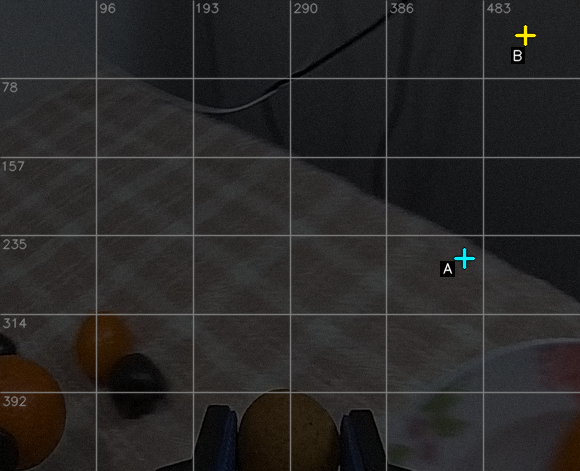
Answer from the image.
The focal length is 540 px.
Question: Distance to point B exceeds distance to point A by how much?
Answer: approx. 6.0 cm

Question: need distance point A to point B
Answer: approx. 17.3 cm

